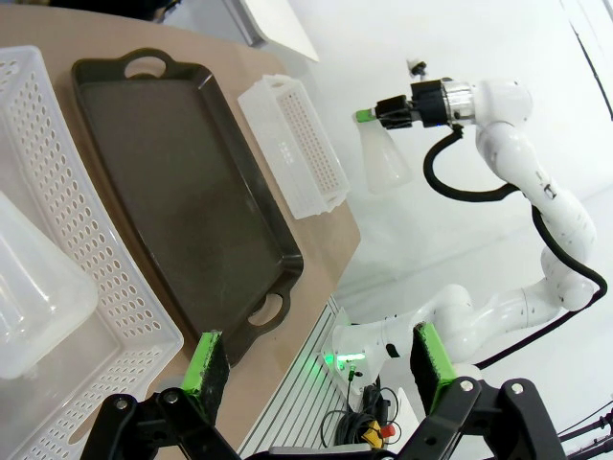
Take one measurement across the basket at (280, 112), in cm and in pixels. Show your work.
True size ≈ 27.8 cm
Edges: (263, 78), (327, 211)
Size in pixels = √((327 − 263)² + (211 − 78)²) = 148 px
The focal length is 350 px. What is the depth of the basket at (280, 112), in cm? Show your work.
Distance = focal length × true size ÷ size in pixels = 350 × 27.8 ÷ 148 = 65.7 cm
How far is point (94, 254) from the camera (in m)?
0.25
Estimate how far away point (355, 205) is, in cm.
169.3
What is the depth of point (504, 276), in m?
1.54
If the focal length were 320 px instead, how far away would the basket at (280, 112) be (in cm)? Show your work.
Distance = focal length × true size ÷ size in pixels = 320 × 27.8 ÷ 148 = 60.1 cm
